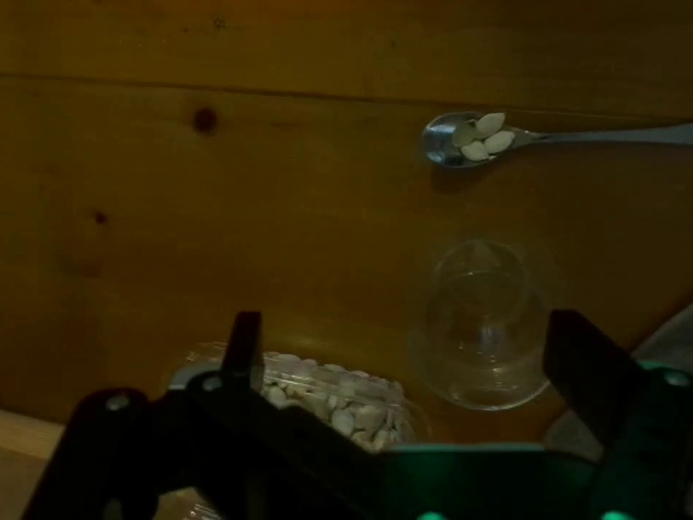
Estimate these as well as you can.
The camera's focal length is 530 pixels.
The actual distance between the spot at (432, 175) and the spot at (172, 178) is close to 18.7 cm.
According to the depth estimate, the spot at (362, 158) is 35.1 cm from the camera.
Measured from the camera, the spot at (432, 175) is 34.4 cm away.
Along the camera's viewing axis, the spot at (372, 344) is 38.5 cm out.
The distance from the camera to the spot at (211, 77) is 35.8 cm.
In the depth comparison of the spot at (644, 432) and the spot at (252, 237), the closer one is the spot at (644, 432).
